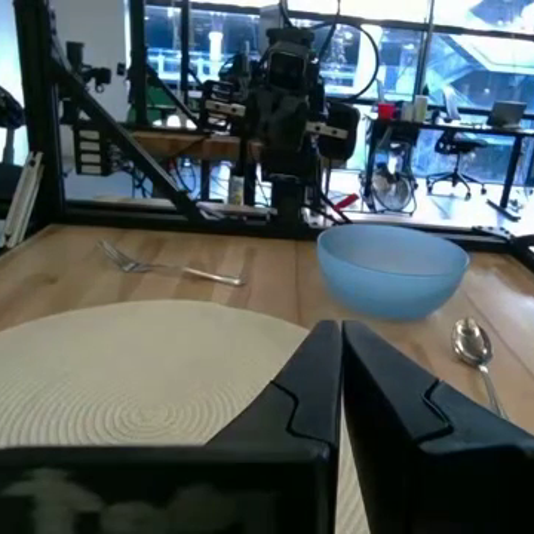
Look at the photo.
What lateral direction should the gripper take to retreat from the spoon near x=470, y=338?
Left
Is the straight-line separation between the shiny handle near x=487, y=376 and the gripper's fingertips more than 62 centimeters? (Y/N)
N
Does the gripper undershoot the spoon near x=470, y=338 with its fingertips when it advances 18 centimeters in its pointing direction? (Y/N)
Y
